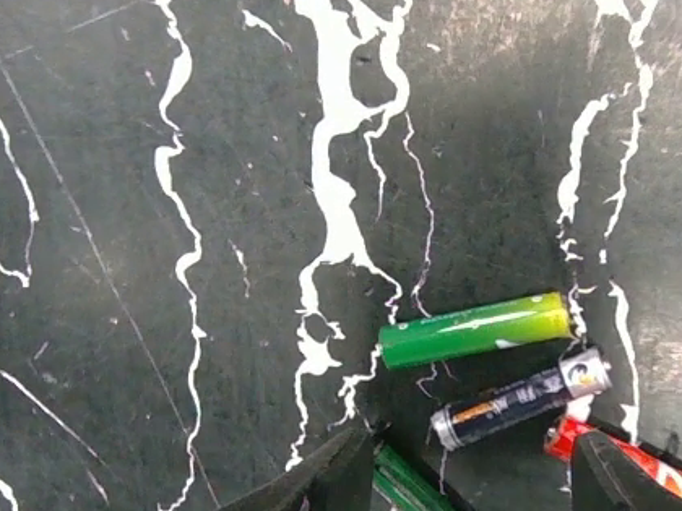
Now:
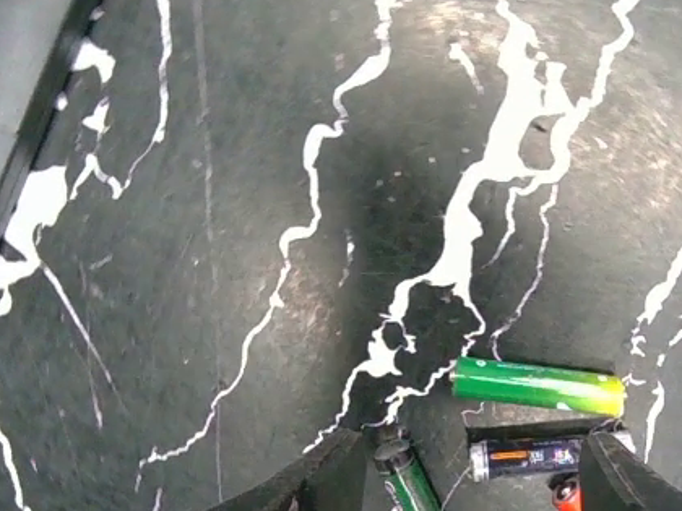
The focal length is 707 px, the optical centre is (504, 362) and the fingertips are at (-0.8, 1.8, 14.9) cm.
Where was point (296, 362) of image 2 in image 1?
[240, 385]
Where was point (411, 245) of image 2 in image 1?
[294, 231]
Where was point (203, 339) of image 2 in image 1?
[153, 391]
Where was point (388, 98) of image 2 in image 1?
[209, 93]
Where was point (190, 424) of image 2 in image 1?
[178, 473]
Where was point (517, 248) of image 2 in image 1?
[396, 194]
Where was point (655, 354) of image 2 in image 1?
[593, 252]
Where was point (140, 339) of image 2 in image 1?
[102, 409]
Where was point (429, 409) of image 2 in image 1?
[384, 390]
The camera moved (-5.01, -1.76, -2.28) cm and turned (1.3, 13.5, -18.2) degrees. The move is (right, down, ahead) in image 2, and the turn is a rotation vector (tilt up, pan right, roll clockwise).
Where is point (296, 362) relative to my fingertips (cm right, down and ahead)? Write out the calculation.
Match in image 1: (240, 385)
Lens distortion: small
Corrected for the turn = (240, 385) rotated by (-1.3, -13.5, 18.2) degrees = (35, 282)
Disparity in x = 35 - 296 = -261 px
Pixels from centre = 35 - 504 = -469 px
Depth = (focal length * move right - pixels from centre * move ahead) / disparity = (707 * (-5.01) - (-469) * (-2.28)) / (-261) = (-3542.07 - 1069.32) / (-261) = -4611.39 / (-261) = 17.7 cm
Right of the camera = (x - centre x) * depth / focal length = (296 - 504) * 17.7 / 707 = -5.2 cm
Down from the camera = (y - centre y) * depth / focal length = (362 - 362) * 17.7 / 707 = 0.0 cm
From the fingertips = (right, down, depth) - fingertips = (-5.2, 0.0, 17.7) - (-0.8, 1.8, 14.9) = (-4.4, -1.8, 2.8) cm
Would the fingertips close on that exact spot? no
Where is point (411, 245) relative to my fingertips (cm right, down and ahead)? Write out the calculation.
Match in image 1: (294, 231)
Lens distortion: small
Corrected for the turn = (294, 231) rotated by (-1.3, -13.5, 18.2) degrees = (156, 143)
Disparity in x = 156 - 411 = -255 px
Pixels from centre = 156 - 504 = -348 px
Depth = (focal length * move right - pixels from centre * move ahead) / disparity = (707 * (-5.01) - (-348) * (-2.28)) / (-255) = (-3542.07 - 793.44) / (-255) = -4335.51 / (-255) = 17.0 cm
Right of the camera = (x - centre x) * depth / focal length = (411 - 504) * 17.0 / 707 = -2.2 cm
Down from the camera = (y - centre y) * depth / focal length = (245 - 362) * 17.0 / 707 = -2.8 cm
From the fingertips = (right, down, depth) - fingertips = (-2.2, -2.8, 17.0) - (-0.8, 1.8, 14.9) = (-1.4, -4.6, 2.1) cm
Would the fingertips close on that exact spot? no
